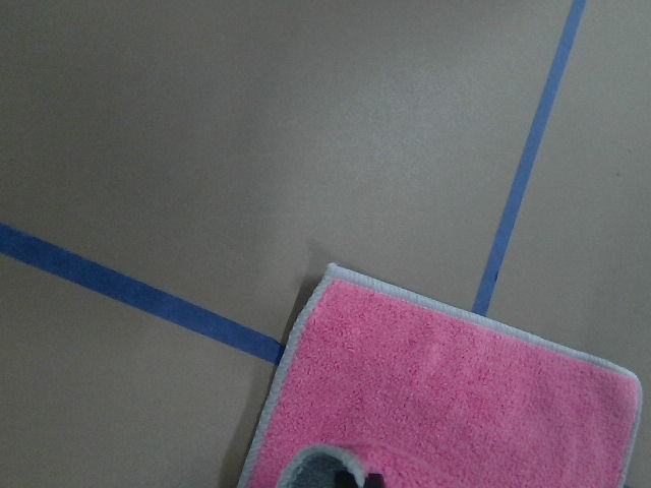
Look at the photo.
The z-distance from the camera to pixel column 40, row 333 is 18.0 cm.
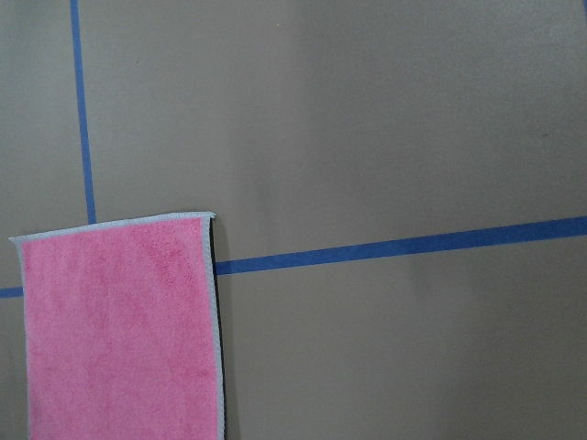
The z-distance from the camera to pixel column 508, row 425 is 23.9 cm.
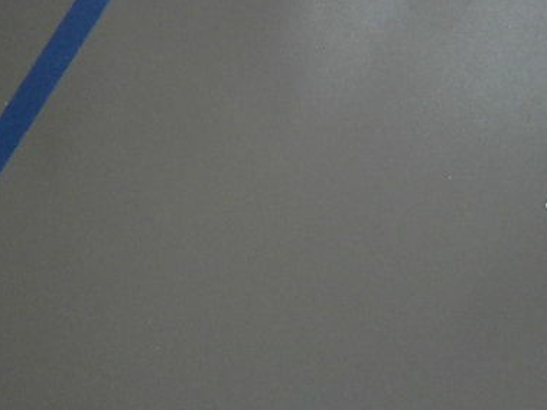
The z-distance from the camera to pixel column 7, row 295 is 25.1 cm.
